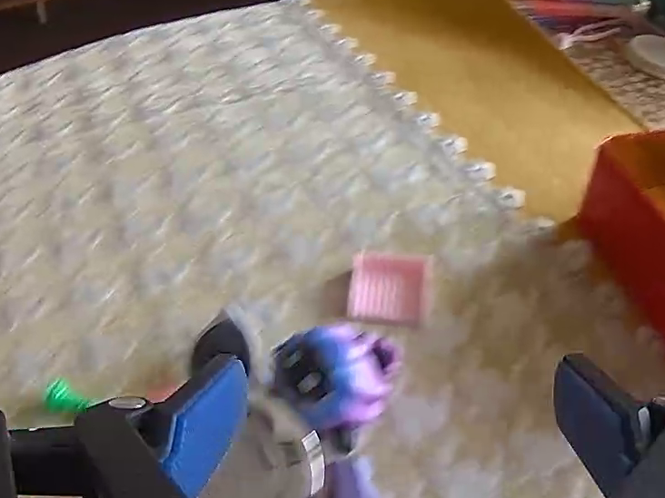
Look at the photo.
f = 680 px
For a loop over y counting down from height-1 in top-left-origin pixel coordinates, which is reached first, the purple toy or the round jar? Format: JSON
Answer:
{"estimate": "the round jar"}
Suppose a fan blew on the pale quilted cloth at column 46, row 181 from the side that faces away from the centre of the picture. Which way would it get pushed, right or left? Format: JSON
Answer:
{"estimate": "right"}
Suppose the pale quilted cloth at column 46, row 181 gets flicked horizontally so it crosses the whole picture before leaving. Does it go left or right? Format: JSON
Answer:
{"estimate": "right"}
